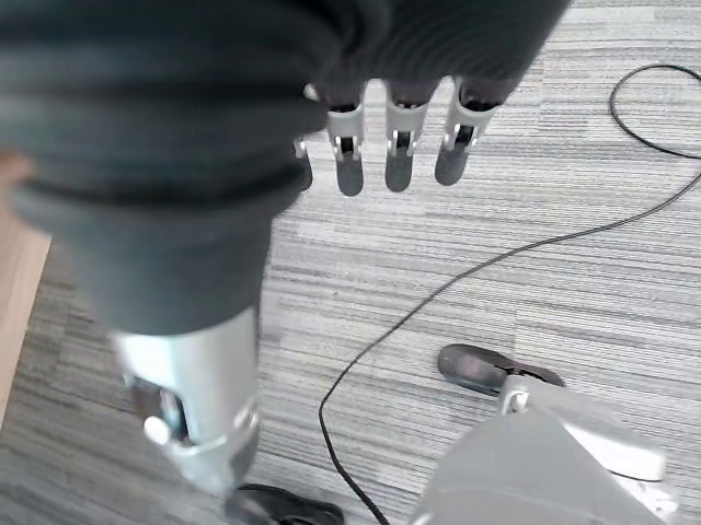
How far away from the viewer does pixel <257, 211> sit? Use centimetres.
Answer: Around 6.2 cm.
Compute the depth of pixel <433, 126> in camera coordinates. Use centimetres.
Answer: Around 62.1 cm.
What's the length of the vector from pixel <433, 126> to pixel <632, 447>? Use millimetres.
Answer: Around 547 mm.
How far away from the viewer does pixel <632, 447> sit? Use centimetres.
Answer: Around 24.2 cm.
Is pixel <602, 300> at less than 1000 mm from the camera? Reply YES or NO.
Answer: YES.
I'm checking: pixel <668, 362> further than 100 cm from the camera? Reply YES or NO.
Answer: NO.
